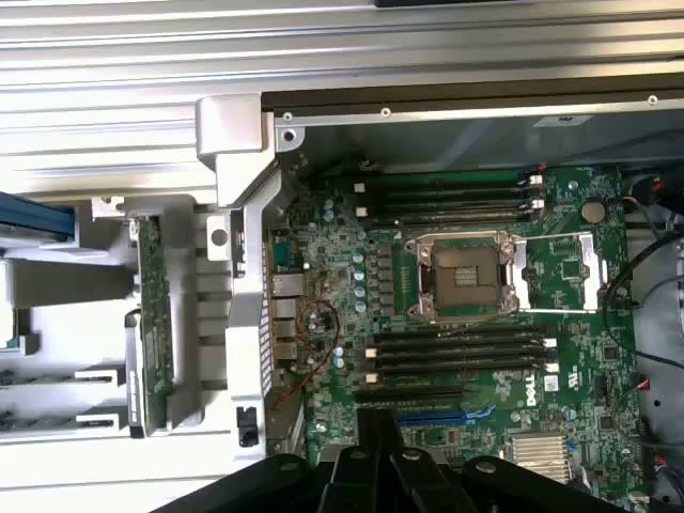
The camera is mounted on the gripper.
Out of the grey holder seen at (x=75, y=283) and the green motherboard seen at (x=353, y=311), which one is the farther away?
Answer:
green motherboard
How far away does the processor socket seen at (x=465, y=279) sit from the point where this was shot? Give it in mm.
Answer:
362
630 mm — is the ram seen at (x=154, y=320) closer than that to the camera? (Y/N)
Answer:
Y
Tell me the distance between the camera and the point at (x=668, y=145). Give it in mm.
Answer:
306
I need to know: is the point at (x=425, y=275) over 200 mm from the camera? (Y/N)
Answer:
Y
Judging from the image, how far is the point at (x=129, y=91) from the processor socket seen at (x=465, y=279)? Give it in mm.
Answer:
354
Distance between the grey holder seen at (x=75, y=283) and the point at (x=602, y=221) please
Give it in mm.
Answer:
427
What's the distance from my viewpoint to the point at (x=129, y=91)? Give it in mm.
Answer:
393
